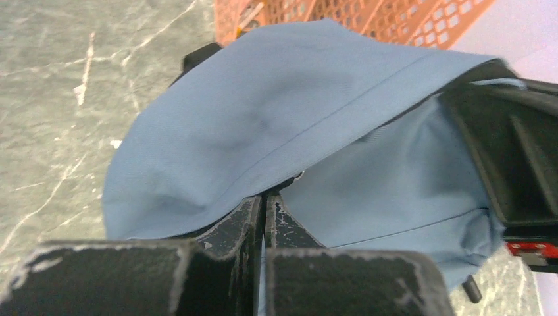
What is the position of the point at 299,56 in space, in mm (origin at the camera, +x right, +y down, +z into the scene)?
(11, -55, 151)

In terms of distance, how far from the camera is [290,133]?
0.440 ft

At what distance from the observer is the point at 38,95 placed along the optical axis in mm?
339

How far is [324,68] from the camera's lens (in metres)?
0.141

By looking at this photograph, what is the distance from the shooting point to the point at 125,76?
37.9cm

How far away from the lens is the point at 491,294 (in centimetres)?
52.9

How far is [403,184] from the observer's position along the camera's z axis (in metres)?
0.202

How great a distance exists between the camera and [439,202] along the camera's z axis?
204mm

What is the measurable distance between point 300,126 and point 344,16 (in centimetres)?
33.4

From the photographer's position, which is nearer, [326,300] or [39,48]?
[326,300]

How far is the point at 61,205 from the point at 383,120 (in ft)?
1.195

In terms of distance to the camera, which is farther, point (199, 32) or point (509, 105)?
point (199, 32)

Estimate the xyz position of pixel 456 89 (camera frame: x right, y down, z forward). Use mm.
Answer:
(90, -36, 143)

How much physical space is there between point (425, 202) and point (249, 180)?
0.143 metres

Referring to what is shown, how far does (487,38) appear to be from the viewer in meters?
0.605

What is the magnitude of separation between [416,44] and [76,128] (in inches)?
20.65

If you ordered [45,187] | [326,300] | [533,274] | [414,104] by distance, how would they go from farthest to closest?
[533,274]
[45,187]
[414,104]
[326,300]
